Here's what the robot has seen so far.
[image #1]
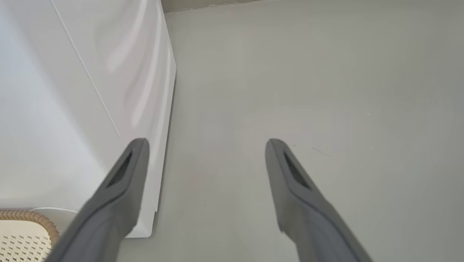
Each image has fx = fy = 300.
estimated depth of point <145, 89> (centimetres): 44
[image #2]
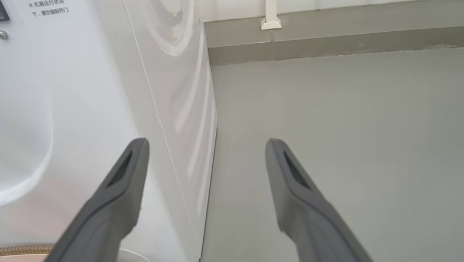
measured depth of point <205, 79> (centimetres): 61
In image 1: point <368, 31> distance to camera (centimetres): 76
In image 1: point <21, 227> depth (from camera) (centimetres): 35
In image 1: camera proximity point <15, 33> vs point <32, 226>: point <15, 33>
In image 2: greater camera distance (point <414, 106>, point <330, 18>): point <330, 18>
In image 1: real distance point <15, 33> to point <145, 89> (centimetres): 27
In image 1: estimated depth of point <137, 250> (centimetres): 45
